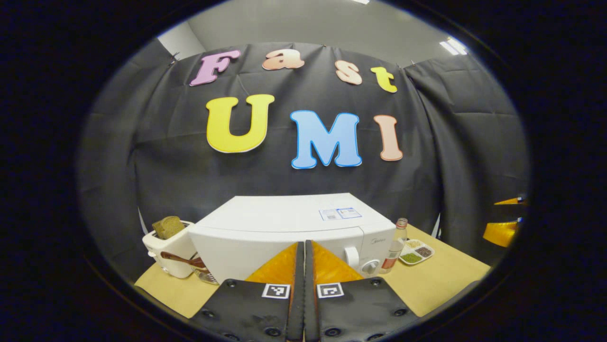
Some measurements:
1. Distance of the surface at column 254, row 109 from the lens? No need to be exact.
About 26 inches.
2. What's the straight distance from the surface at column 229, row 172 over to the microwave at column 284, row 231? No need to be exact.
About 20 inches.
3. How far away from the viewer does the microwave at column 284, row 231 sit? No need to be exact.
About 10 inches.
